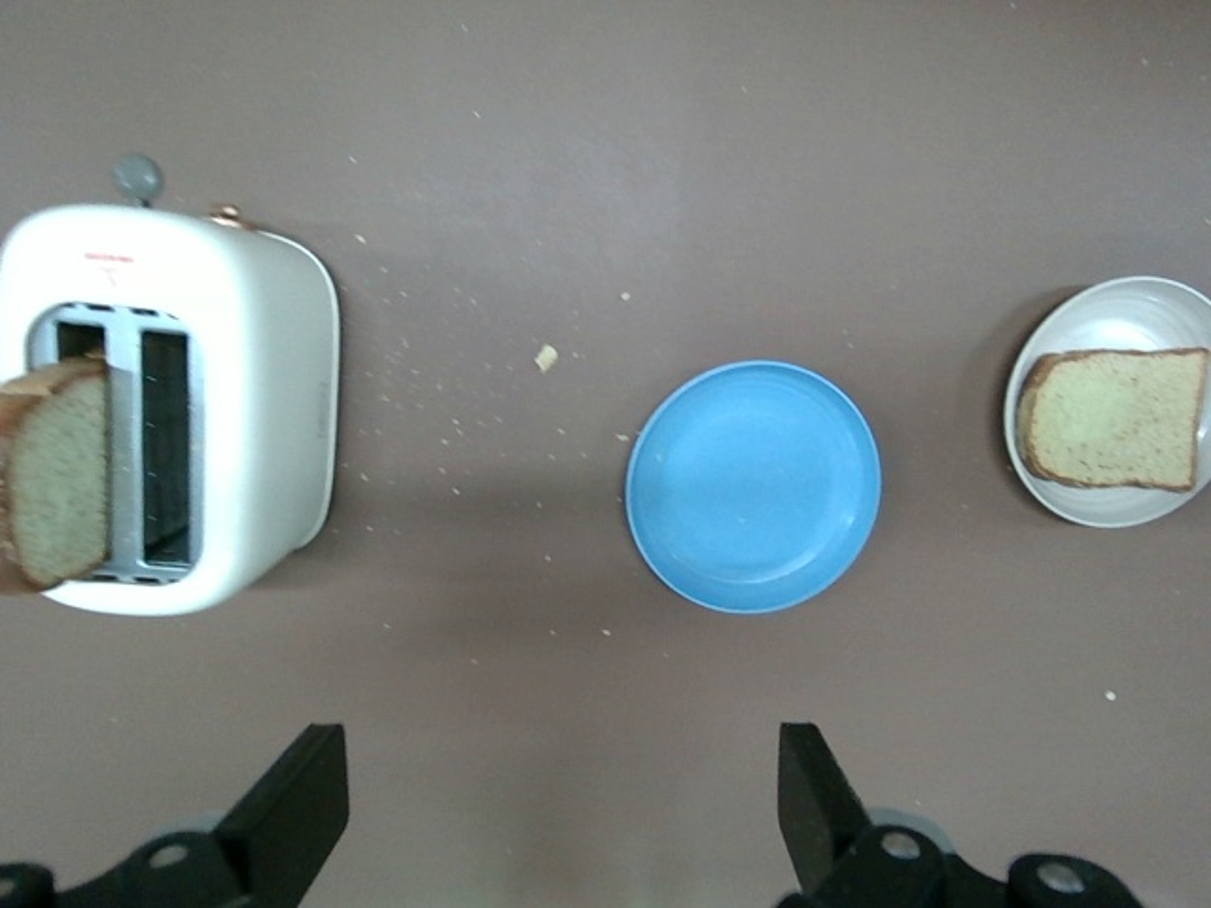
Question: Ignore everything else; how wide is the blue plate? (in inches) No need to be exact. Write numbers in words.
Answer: Eight inches

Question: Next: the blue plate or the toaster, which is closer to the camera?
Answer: The toaster

